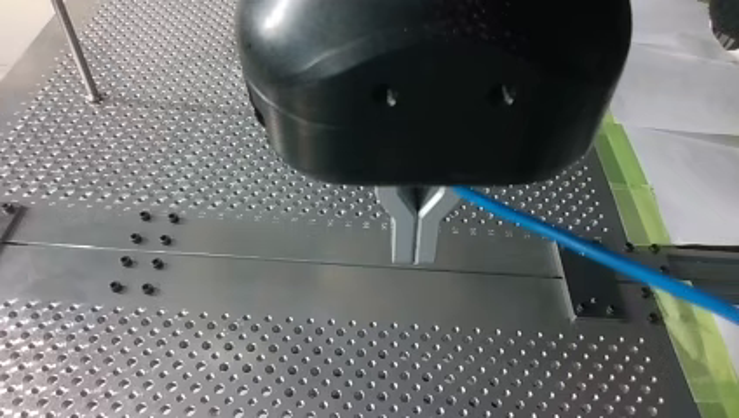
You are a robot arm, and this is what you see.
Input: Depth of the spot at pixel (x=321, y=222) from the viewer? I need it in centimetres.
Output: 58.4cm from the camera.
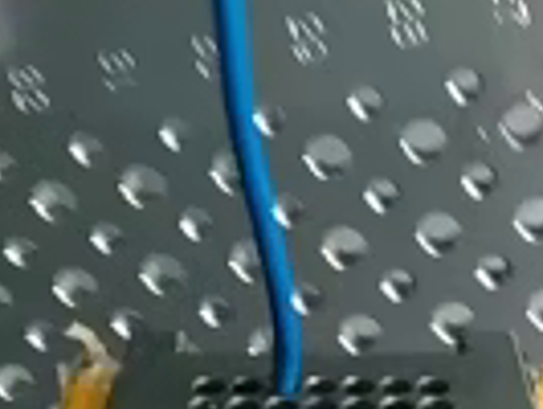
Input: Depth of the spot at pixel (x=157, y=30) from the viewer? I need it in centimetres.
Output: 25.1cm from the camera.
